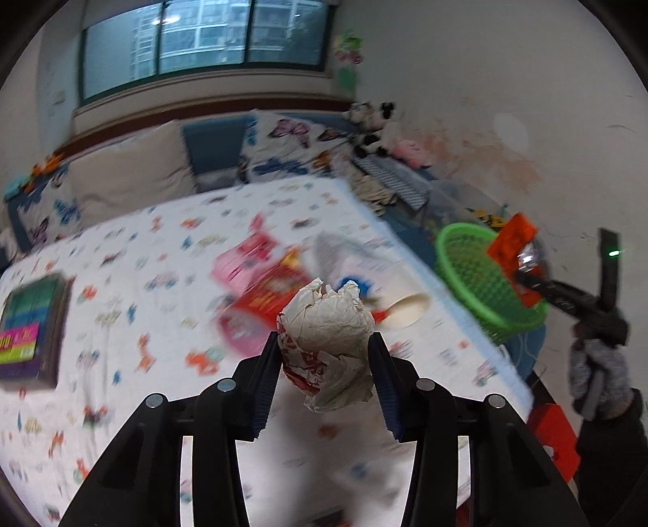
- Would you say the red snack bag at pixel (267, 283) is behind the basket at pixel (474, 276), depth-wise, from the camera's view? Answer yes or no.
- No
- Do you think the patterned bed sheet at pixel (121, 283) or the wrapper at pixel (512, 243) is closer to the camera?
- The wrapper
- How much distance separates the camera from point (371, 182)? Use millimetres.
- Around 1157 mm
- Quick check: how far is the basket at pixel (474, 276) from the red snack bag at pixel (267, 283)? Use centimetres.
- Around 51.5 cm
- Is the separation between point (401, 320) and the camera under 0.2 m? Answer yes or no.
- No
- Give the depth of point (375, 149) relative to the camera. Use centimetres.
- Around 121.2 cm
